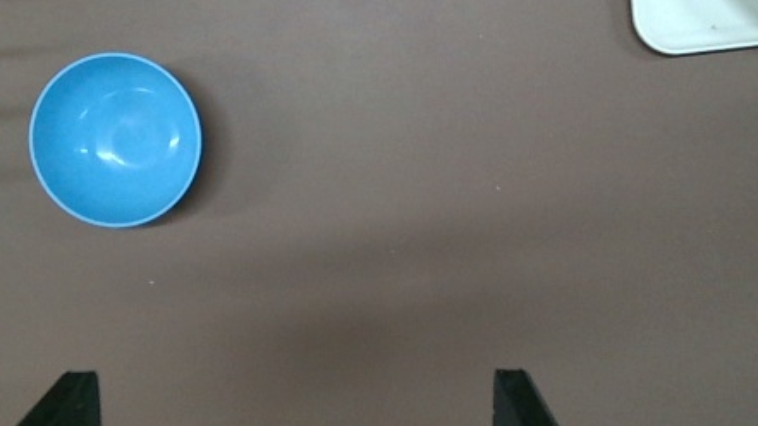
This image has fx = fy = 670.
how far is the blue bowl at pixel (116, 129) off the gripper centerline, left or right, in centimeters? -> left: 17.6 centimetres
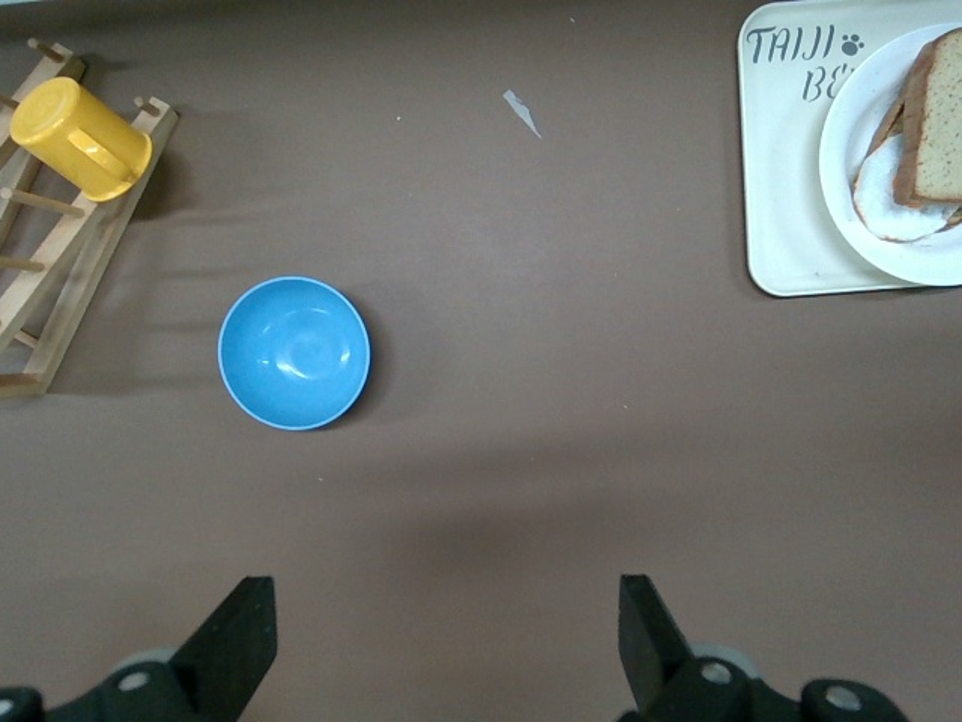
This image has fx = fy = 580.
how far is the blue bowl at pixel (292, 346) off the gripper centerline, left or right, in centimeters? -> left: 17.2 centimetres
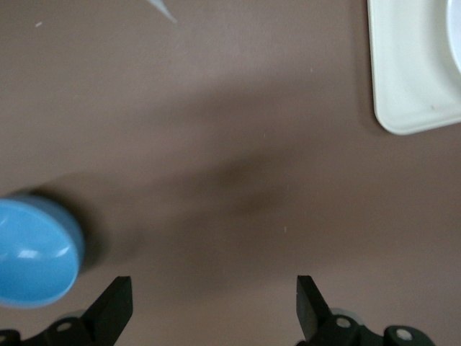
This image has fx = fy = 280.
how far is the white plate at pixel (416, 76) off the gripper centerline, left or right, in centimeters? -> right: 20.7 centimetres
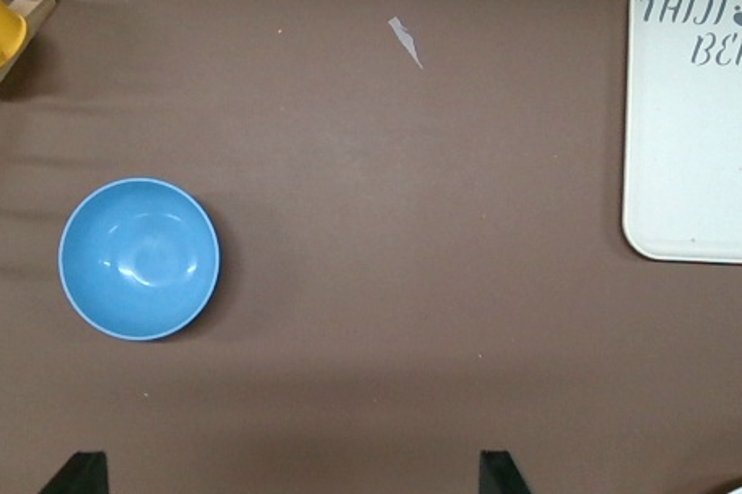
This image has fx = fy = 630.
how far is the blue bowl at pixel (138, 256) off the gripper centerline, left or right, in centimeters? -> left: 16.6 centimetres
